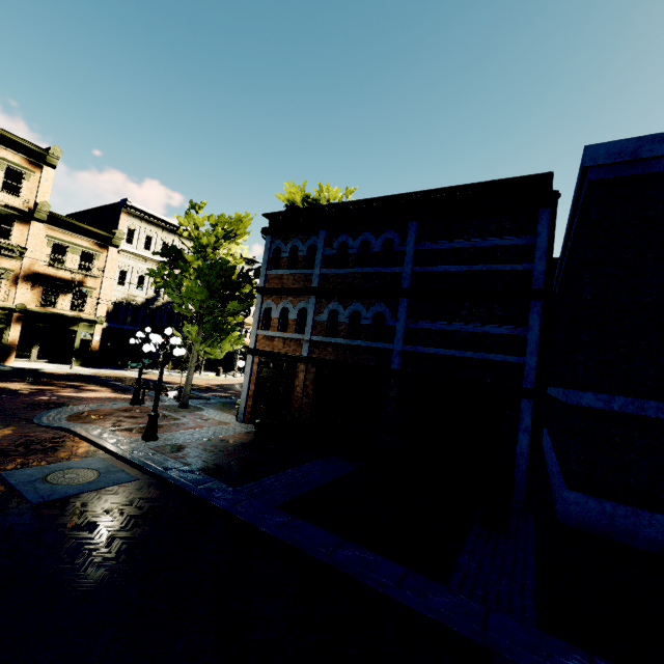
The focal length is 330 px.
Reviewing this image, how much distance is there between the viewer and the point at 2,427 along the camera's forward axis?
10.5 meters

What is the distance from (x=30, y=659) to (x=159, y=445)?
23.7 feet

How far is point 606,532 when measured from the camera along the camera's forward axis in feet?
27.1

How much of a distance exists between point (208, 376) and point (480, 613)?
3096 centimetres

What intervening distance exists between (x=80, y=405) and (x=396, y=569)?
49.1 ft

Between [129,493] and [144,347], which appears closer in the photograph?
[129,493]

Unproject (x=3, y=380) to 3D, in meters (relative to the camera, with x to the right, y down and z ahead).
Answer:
(-17.62, 2.59, 17.81)

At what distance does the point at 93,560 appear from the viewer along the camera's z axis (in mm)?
5145

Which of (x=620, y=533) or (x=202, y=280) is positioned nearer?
(x=620, y=533)

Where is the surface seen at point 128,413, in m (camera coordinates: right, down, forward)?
(-8.53, 3.41, 13.89)

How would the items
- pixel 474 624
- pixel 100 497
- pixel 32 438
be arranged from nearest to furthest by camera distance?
pixel 474 624 < pixel 100 497 < pixel 32 438

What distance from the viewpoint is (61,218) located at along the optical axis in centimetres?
2423

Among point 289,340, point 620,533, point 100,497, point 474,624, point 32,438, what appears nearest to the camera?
point 474,624

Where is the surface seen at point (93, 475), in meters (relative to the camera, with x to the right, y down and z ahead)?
(-5.73, 3.46, 7.99)

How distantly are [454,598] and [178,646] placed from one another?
3.99 m

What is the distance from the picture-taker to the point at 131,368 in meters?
29.8

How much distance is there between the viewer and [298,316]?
46.9 ft

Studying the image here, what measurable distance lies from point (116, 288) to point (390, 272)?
2655 cm

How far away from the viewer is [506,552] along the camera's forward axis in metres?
6.83

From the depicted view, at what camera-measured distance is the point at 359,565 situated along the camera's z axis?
5.70 metres

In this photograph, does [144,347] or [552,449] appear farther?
[552,449]

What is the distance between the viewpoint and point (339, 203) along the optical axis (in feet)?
43.9

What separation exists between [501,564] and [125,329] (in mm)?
31693
